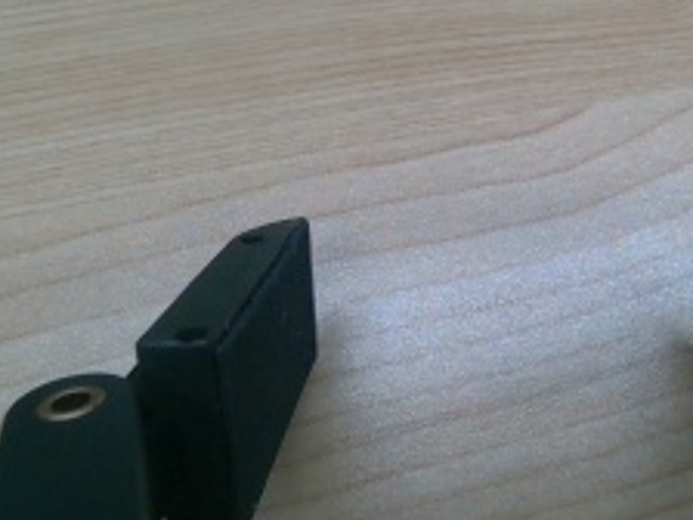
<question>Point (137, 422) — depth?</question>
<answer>Looks like 66 mm.</answer>
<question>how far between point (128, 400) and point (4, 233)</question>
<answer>I get 76 mm.</answer>
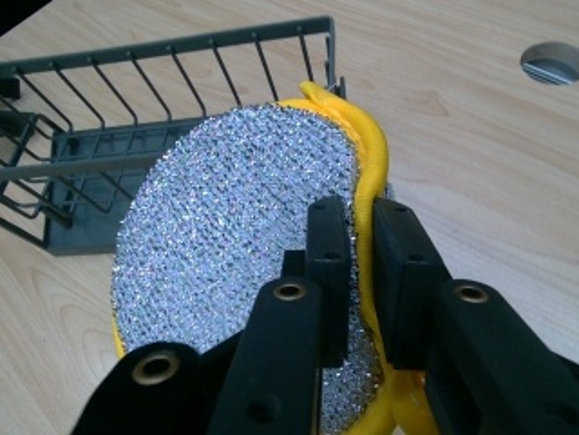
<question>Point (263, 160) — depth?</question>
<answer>Looks like 121 mm.</answer>
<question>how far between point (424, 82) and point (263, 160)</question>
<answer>I get 248 mm.</answer>
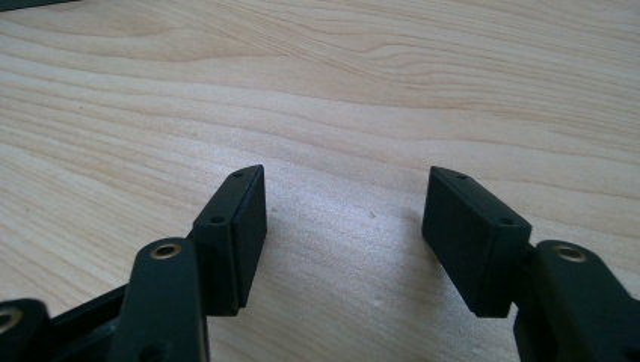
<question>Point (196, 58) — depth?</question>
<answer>Looks like 149 mm.</answer>
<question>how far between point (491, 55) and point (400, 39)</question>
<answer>I get 42 mm.</answer>
